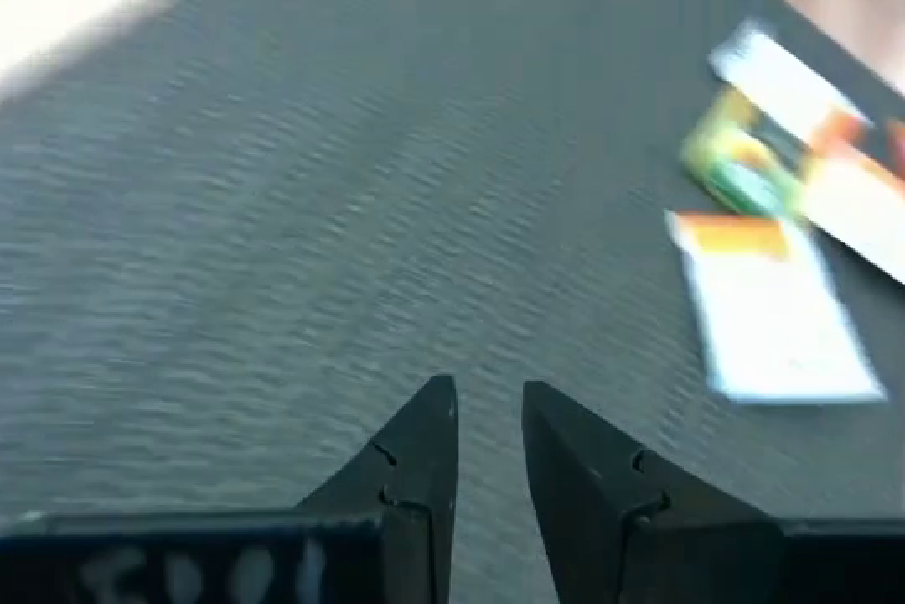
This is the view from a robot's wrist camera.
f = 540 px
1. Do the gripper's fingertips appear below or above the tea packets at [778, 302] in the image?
The gripper's fingertips appear below the tea packets at [778, 302] in the image.
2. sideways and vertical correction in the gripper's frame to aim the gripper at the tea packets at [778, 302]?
It's 13.2 cm to the right and 2.2 cm down in the gripper's frame.
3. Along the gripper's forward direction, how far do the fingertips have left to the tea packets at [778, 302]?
12.2 cm along the approach axis.
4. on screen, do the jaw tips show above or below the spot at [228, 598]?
The jaw tips appear above the spot at [228, 598] in the picture.
